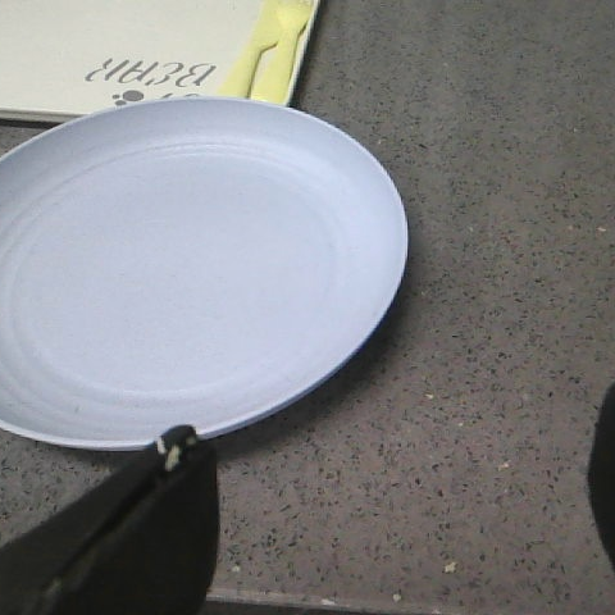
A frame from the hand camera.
Question: In this image, how far are the gripper's fingertips from the plate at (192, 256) in cm? No need to be exact.
Answer: 25

